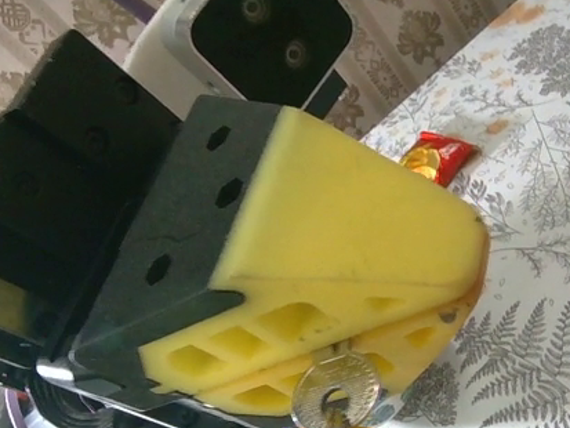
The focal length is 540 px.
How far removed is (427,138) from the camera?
0.535 metres

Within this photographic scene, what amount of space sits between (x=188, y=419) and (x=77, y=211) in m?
0.056

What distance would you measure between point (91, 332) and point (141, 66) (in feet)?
0.280

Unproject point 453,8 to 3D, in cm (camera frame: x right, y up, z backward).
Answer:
(22.2, 27.0, -71.1)

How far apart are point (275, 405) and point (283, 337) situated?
1.11 inches

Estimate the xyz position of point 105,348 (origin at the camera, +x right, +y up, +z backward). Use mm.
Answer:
(-30, -22, -90)

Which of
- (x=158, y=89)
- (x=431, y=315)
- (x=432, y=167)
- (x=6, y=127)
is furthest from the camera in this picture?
(x=432, y=167)

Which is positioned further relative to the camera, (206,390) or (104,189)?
(104,189)

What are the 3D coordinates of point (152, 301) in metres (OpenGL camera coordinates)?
(-0.020, -0.014, -0.085)

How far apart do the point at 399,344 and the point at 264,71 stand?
0.306ft

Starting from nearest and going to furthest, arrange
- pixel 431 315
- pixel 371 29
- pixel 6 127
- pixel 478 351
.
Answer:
pixel 431 315, pixel 6 127, pixel 478 351, pixel 371 29

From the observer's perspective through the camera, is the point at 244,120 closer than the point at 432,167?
Yes

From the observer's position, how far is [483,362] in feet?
1.096

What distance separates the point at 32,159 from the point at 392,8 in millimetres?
659

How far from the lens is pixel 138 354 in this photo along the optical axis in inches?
3.58

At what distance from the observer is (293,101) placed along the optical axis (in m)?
0.163

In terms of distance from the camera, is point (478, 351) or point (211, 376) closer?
point (211, 376)

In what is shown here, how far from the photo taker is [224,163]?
0.309ft

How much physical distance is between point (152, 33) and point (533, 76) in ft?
1.504

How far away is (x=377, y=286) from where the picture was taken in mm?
78

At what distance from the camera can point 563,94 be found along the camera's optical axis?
46.0 cm

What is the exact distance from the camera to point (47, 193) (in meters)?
0.116

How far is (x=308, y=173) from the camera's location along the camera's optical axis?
84 mm
